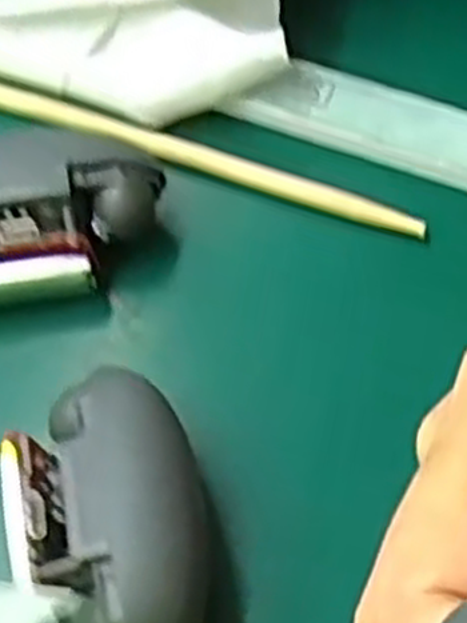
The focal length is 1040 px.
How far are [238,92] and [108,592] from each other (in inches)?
5.71

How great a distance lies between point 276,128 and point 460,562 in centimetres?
18.1

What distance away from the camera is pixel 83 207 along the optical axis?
0.852ft

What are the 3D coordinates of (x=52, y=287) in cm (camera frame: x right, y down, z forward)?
(-4.3, -0.5, 25.9)

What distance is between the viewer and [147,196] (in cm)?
26.4

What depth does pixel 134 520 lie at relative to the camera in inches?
8.11

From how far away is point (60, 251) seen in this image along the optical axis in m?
0.26

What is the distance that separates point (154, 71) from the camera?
291 mm

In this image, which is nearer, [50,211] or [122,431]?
[122,431]

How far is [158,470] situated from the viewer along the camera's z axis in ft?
0.71

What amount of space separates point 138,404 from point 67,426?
0.051 feet

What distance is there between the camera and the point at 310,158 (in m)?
0.29

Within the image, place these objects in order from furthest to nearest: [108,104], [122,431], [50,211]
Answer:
[108,104] > [50,211] > [122,431]

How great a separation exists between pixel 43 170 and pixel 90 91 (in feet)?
0.17

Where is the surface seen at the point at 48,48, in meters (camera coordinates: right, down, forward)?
(-0.049, -0.070, 0.299)

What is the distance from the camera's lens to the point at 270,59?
28.1cm

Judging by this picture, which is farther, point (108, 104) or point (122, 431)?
point (108, 104)

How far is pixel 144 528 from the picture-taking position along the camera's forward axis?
0.21 meters

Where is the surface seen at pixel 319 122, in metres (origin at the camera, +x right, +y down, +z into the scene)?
(0.023, -0.050, 0.286)

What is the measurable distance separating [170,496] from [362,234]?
0.313ft

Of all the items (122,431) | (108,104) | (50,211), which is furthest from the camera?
(108,104)
